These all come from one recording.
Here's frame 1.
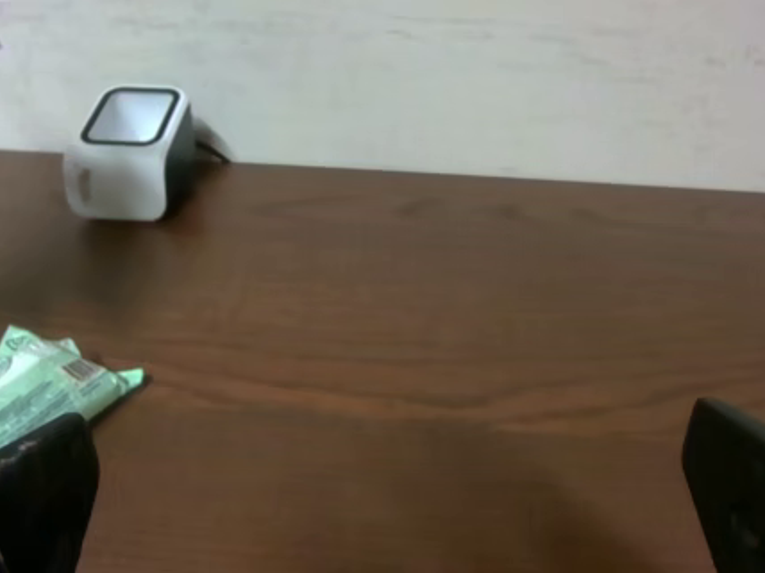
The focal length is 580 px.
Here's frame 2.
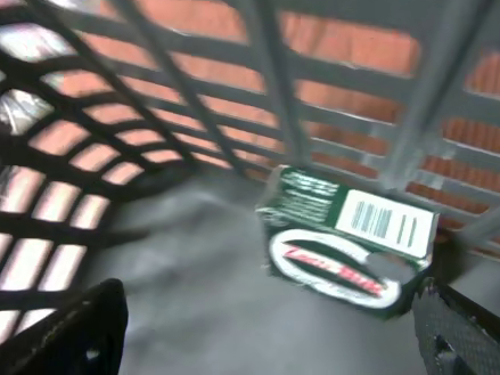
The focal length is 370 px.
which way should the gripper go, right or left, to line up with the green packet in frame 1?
left

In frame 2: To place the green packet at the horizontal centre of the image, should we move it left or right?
left

